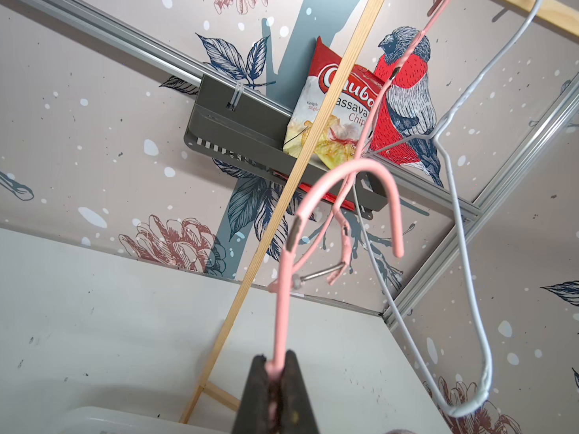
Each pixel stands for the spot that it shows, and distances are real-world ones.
Point (235, 309) and point (108, 339) are 25 cm apart.
The range from the camera to point (172, 25) is 45 cm.
With point (7, 104) set to zero depth, point (134, 249) sits at 19 cm.
Point (248, 88) appears at a camera distance of 49 cm.
The camera's distance to point (495, 42) comes out to 61 cm.
The camera's distance to point (108, 339) comes out to 43 cm.
Looking through the camera, point (235, 309) is about 37 cm away.
